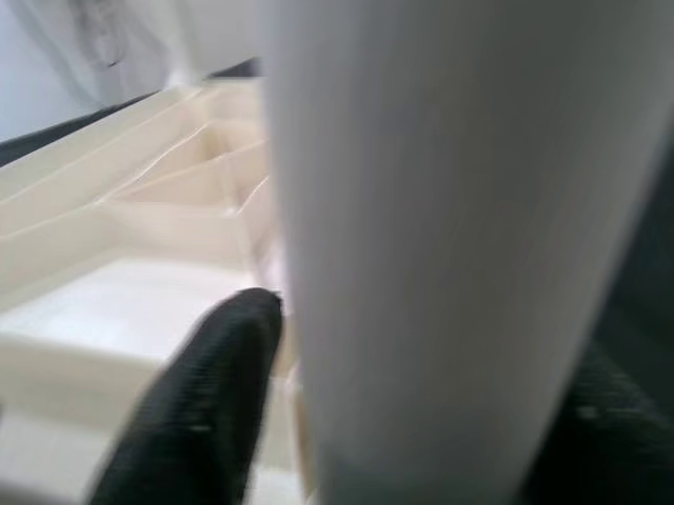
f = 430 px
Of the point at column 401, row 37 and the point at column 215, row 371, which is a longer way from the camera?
The point at column 215, row 371

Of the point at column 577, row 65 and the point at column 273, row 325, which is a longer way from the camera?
The point at column 273, row 325

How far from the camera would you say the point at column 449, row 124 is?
5 cm

